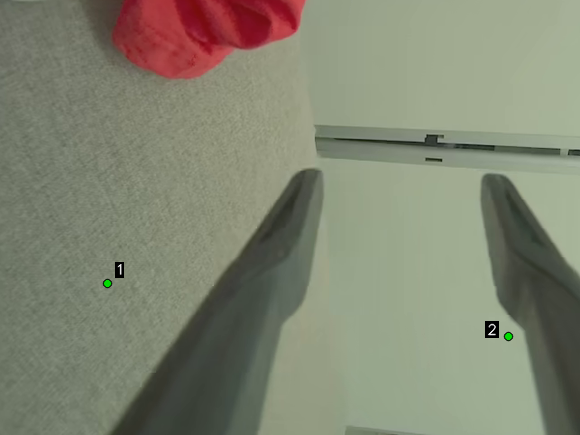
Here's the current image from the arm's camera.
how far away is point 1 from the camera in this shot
Point 1 sits about 21.1 centimeters away.

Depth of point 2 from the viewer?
About 105.0 centimeters from the camera.

